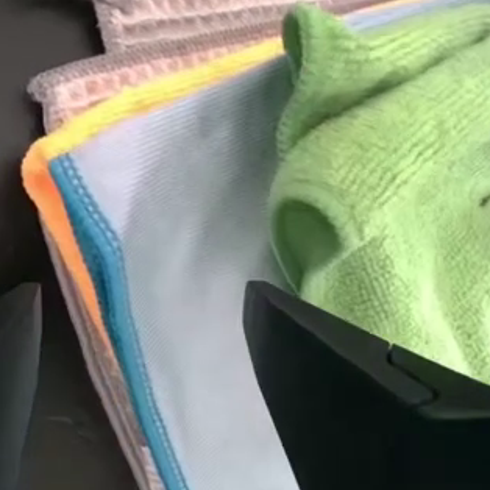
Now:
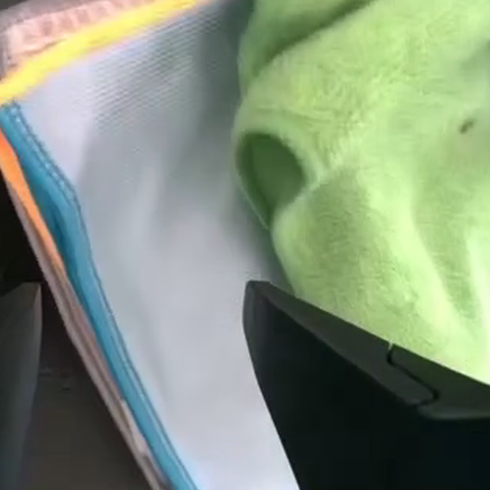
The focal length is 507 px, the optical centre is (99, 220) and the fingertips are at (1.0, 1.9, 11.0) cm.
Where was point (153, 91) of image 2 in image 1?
[194, 152]
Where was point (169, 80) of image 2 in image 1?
[208, 143]
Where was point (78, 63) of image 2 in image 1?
[124, 121]
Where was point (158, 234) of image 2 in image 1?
[191, 289]
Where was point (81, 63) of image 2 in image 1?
[127, 121]
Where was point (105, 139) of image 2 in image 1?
[148, 195]
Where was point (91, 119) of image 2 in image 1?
[136, 175]
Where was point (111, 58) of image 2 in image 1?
[155, 118]
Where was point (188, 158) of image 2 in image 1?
[222, 218]
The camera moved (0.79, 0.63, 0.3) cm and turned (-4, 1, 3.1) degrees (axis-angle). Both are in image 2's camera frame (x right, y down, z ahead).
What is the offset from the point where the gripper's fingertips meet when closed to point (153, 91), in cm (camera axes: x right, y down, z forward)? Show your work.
In image 1: (194, 152)
Lens distortion: small
With the camera's turn undone = (194, 152) rotated by (4, -1, -3.1) degrees = (181, 111)
Disparity in x = 181 − 153 = 28 px
Pixels from centre = 181 − 99 = 82 px
Depth = (focal length × move right − pixels from centre × move ahead) ÷ disparity = (507 × 0.79 − 82 × 0.3) ÷ 28 = (400.53 − 24.6) ÷ 28 = 375.93 ÷ 28 = 13.4 cm
Right of the camera = (x − centre x) × depth ÷ focal length = (153 − 99) × 13.4 ÷ 507 = 1.4 cm
Down from the camera = (y − centre y) × depth ÷ focal length = (91 − 220) × 13.4 ÷ 507 = -3.4 cm
From the fingertips = (right, down, depth) − fingertips = (1.4, -3.4, 13.4) − (1.0, 1.9, 11.0) = (0.4, -5.3, 2.4) cm
Is that point where the fingertips would close? no
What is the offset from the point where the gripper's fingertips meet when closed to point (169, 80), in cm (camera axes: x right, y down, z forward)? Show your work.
In image 1: (208, 143)
Lens distortion: small
With the camera's turn undone = (208, 143) rotated by (4, -1, -3.1) degrees = (195, 101)
Disparity in x = 195 − 169 = 26 px
Pixels from centre = 195 − 99 = 96 px
Depth = (focal length × move right − pixels from centre × move ahead) ÷ disparity = (507 × 0.79 − 96 × 0.3) ÷ 26 = (400.53 − 28.8) ÷ 26 = 371.73 ÷ 26 = 14.3 cm
Right of the camera = (x − centre x) × depth ÷ focal length = (169 − 99) × 14.3 ÷ 507 = 2.0 cm
Down from the camera = (y − centre y) × depth ÷ focal length = (80 − 220) × 14.3 ÷ 507 = -3.9 cm
From the fingertips = (right, down, depth) − fingertips = (2.0, -3.9, 14.3) − (1.0, 1.9, 11.0) = (1.0, -5.8, 3.3) cm
Is that point where the fingertips would close? no
